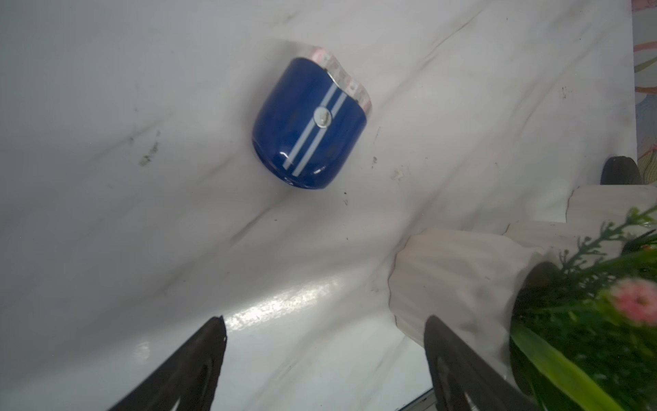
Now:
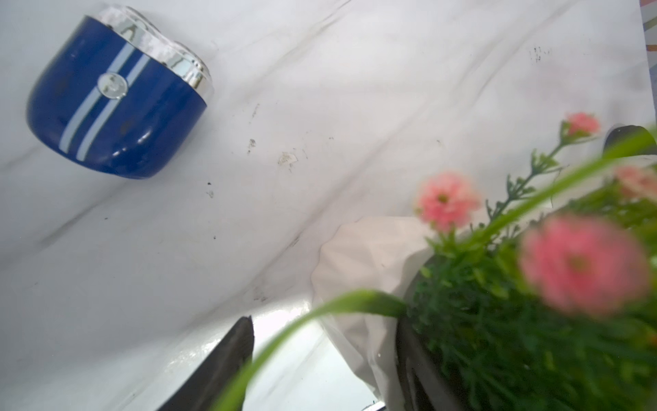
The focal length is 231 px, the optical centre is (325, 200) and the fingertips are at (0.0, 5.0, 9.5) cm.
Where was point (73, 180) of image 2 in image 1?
[256, 187]
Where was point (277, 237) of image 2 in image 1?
[387, 239]
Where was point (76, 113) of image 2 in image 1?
[299, 139]
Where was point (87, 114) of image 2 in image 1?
[305, 140]
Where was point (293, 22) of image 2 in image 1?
[405, 57]
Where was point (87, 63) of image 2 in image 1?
[307, 98]
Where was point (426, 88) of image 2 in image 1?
[490, 118]
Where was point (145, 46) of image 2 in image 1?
[342, 84]
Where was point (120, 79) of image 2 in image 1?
[327, 112]
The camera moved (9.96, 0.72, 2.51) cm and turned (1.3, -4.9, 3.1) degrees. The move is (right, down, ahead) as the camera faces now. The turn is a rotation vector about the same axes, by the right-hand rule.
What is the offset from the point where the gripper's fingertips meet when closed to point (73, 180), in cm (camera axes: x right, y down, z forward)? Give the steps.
In image 1: (256, 187)
Lens distortion: small
With the camera's turn undone = (256, 187) rotated by (-1.3, 4.9, -3.1) degrees = (277, 196)
Shift in x = 277 - 73 = 204 px
Pixels from centre = 277 - 325 = -48 px
Depth = (focal length * move right - pixels from centre * move ahead) / shift = (231 * 9.96 - (-48) * 2.51) / 204 = (2300.76 - (-120.48)) / 204 = 2421.24 / 204 = 11.9 cm
Right of the camera = (x - centre x) * depth / focal length = (73 - 325) * 11.9 / 231 = -13.0 cm
Down from the camera = (y - centre y) * depth / focal length = (180 - 200) * 11.9 / 231 = -1.0 cm
Offset = (right, down, depth) - fingertips = (-13.0, -1.0, 11.9) - (0.0, 5.0, 9.5) = (-13.0, -6.0, 2.4) cm
Between the fingers? no
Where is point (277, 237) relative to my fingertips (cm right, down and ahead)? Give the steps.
In image 1: (387, 239)
Lens distortion: small
With the camera's turn undone = (387, 239) rotated by (-1.3, 4.9, -3.1) degrees = (411, 242)
Shift in x = 411 - 277 = 134 px
Pixels from centre = 411 - 325 = 86 px
Depth = (focal length * move right - pixels from centre * move ahead) / shift = (231 * 9.96 - 86 * 2.51) / 134 = (2300.76 - 215.86) / 134 = 2084.9 / 134 = 15.6 cm
Right of the camera ~ -3.3 cm
Down from the camera ~ 2.3 cm
Offset = (right, down, depth) - fingertips = (-3.3, 2.3, 15.6) - (0.0, 5.0, 9.5) = (-3.3, -2.7, 6.1) cm
Between the fingers? no
